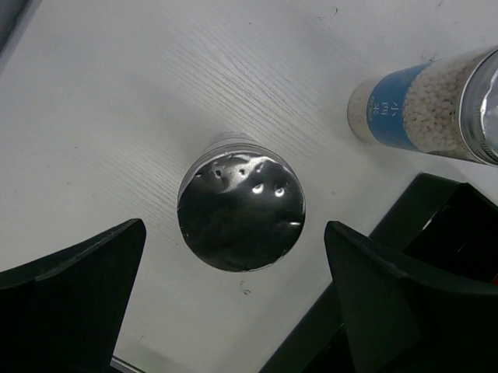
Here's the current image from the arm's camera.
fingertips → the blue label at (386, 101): 14.0 cm
